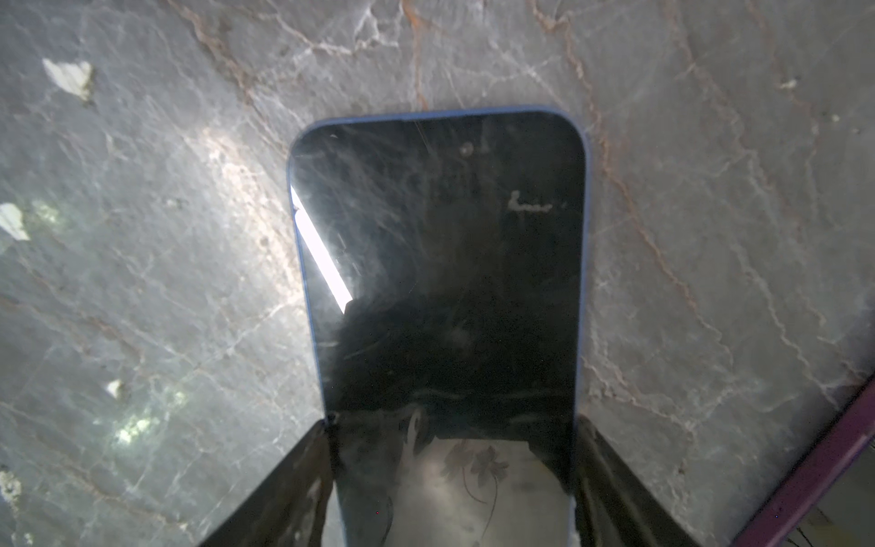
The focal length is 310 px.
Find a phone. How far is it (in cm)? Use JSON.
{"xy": [417, 395], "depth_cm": 8.5}
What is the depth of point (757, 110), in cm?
8.0
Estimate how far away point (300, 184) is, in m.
0.078
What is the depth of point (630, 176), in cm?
8.3
